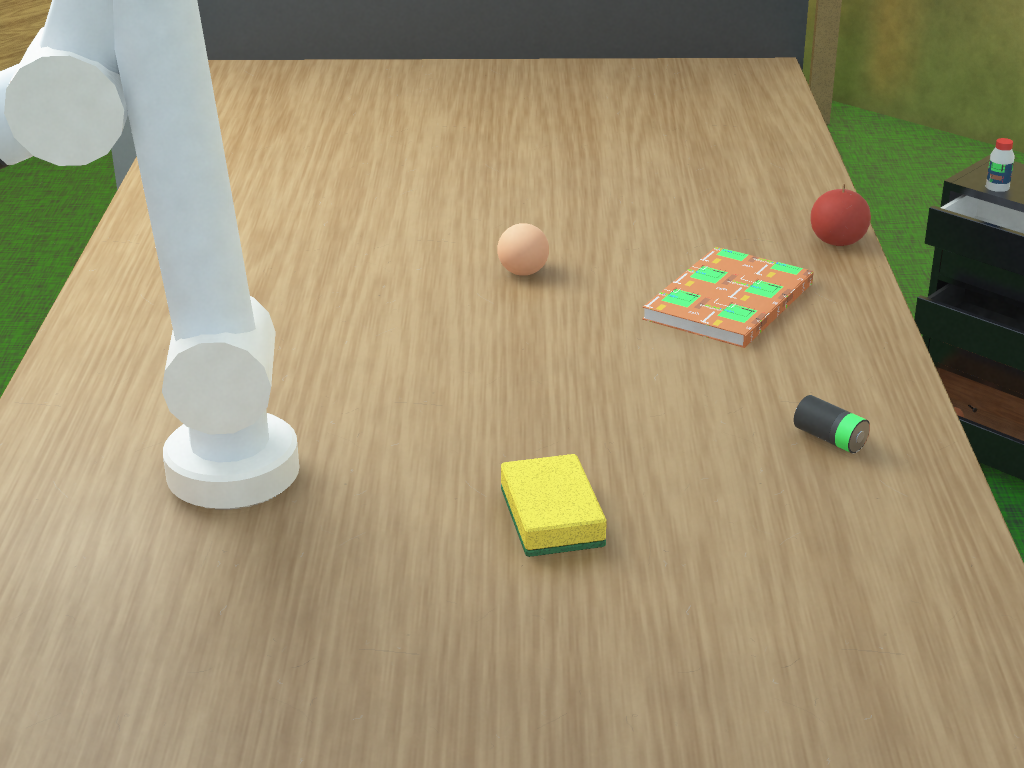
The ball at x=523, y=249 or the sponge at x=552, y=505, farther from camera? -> the ball
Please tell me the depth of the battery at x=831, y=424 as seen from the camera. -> ~4.7 ft
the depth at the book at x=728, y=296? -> ~5.4 ft
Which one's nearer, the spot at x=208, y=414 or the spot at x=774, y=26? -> the spot at x=208, y=414
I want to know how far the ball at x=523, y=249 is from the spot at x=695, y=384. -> ~0.9 ft
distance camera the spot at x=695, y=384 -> ~5.0 ft
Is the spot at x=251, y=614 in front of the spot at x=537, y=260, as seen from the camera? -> yes
